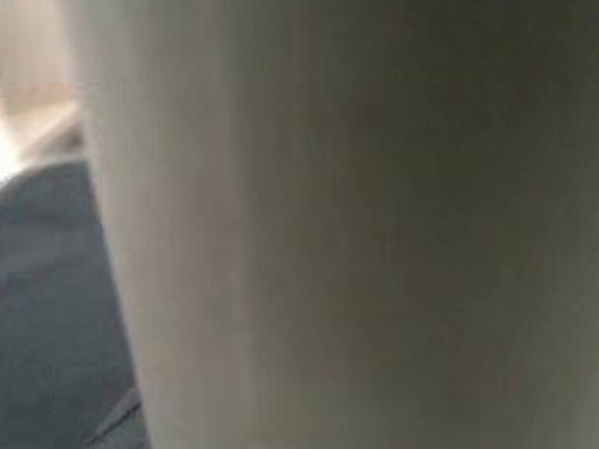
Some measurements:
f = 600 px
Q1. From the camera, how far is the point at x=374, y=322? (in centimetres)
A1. 4.6 centimetres

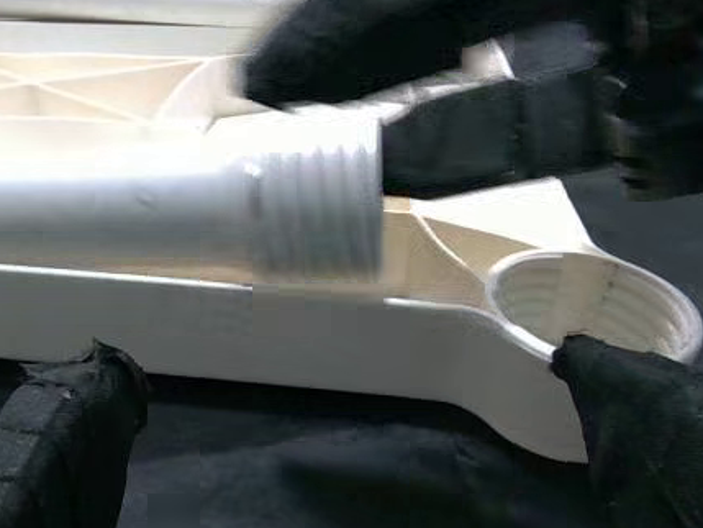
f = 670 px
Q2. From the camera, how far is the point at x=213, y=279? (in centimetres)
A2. 17.6 centimetres

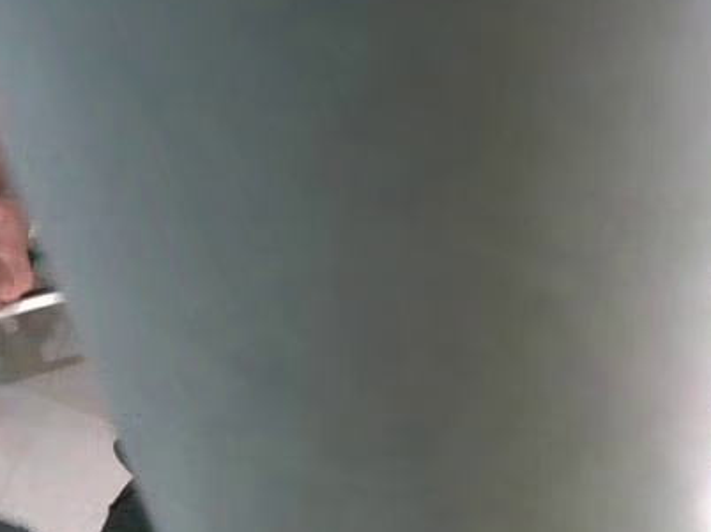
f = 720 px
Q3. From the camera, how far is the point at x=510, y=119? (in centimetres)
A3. 3.8 centimetres

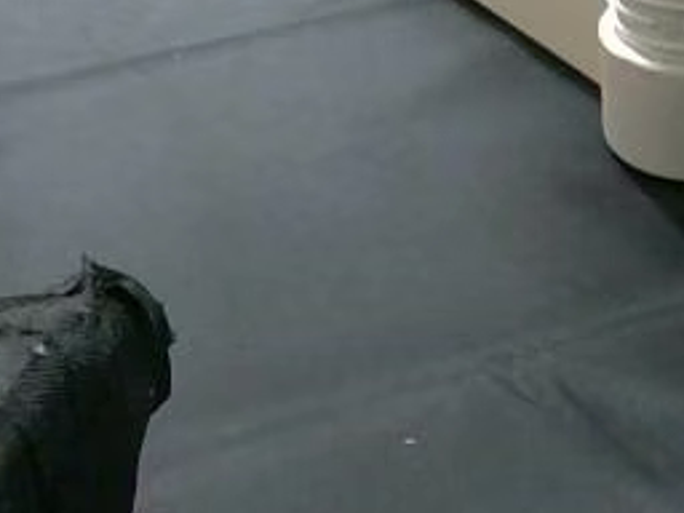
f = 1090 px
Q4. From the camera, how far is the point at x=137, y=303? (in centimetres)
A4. 9.5 centimetres

